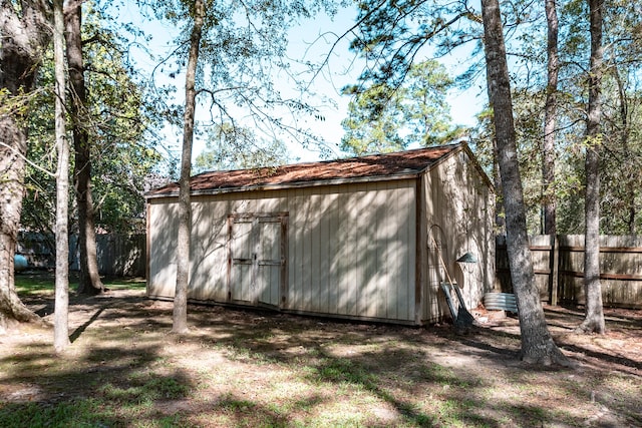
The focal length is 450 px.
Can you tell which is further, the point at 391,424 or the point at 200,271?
the point at 200,271

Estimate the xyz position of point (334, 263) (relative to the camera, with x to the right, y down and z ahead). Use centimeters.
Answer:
(26, 93, 862)

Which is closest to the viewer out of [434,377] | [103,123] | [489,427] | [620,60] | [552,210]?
[489,427]

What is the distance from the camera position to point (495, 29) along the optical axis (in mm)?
6000

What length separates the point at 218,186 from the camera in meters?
10.4

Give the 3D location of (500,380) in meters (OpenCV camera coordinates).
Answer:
(1.96, 1.82, 4.97)

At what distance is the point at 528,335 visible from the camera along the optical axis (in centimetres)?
570

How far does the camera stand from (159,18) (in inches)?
372

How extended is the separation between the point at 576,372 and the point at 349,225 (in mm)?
4325

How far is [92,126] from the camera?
6355 mm

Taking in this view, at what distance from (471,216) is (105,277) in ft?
49.8

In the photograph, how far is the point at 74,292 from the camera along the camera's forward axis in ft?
42.6

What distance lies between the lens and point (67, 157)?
579 cm

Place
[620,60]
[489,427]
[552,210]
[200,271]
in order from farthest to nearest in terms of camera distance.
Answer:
[552,210] > [200,271] > [620,60] > [489,427]

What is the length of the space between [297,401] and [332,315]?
4.36 metres

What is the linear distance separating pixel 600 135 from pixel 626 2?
241 centimetres

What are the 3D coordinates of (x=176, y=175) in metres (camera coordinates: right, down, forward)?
(-3.46, -0.91, 10.84)

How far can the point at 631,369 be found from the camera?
5523 mm

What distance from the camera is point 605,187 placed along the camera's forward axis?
16328 millimetres

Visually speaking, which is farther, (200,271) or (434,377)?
(200,271)

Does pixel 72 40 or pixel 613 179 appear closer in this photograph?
pixel 613 179

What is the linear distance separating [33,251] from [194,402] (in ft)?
68.9

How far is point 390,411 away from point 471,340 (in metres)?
3.58
